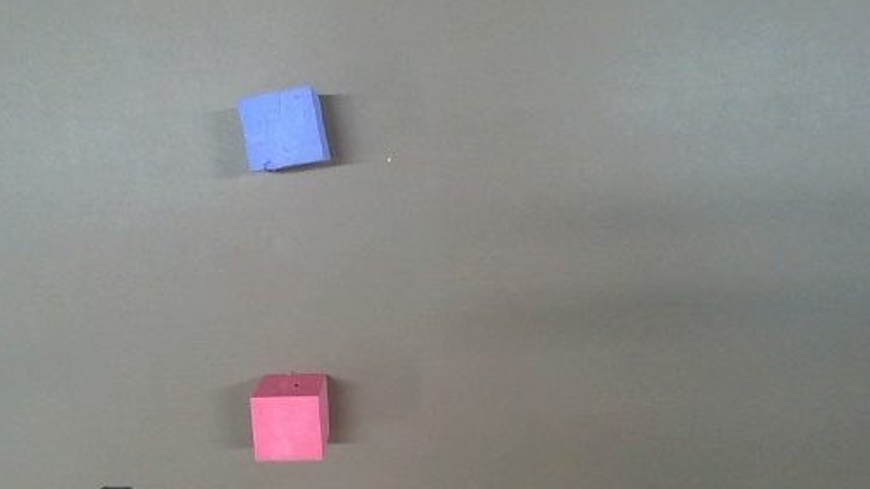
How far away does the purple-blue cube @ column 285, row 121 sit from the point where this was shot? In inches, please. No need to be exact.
21
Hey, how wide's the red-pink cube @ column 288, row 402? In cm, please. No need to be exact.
7
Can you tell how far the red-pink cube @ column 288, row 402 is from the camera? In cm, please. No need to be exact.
57
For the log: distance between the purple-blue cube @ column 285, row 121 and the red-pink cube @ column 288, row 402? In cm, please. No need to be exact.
23
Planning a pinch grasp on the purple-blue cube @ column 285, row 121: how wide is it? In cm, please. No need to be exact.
6
